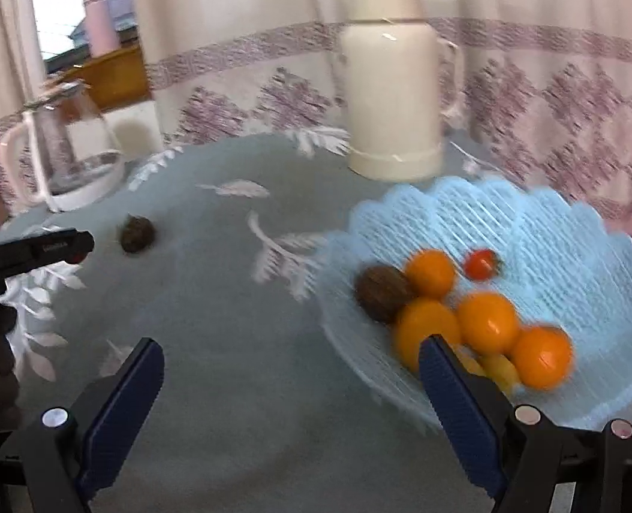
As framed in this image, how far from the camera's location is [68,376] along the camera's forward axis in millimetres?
221

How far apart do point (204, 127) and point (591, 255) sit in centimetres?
63.3

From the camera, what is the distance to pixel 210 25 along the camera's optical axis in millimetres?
539

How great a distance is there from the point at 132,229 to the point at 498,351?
0.35 m

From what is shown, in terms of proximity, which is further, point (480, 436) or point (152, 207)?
point (152, 207)

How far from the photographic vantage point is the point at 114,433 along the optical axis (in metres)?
0.07

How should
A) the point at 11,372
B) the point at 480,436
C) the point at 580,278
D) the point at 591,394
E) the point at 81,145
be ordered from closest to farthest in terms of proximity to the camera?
the point at 480,436 → the point at 591,394 → the point at 11,372 → the point at 580,278 → the point at 81,145

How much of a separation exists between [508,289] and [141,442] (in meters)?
0.27

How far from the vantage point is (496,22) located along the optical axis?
0.47 m

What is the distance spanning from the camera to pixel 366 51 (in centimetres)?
35.3

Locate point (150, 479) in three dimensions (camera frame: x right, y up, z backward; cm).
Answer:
(-8.7, -12.2, -15.9)

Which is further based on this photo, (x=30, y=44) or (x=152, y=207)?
(x=30, y=44)

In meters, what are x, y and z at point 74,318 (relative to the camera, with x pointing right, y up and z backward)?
(-0.214, -0.058, -0.276)

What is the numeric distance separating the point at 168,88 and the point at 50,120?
0.22 meters

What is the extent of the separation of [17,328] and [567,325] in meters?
0.46

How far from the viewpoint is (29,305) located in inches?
11.55

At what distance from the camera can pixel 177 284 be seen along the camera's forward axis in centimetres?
30.1

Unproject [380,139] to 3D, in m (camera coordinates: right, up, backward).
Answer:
(0.075, 0.133, -0.404)

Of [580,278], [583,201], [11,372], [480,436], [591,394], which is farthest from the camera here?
[583,201]

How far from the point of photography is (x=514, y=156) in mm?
700

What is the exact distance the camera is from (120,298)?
0.969 feet

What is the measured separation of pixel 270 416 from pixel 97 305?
0.20 m

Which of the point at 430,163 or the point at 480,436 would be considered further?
the point at 430,163
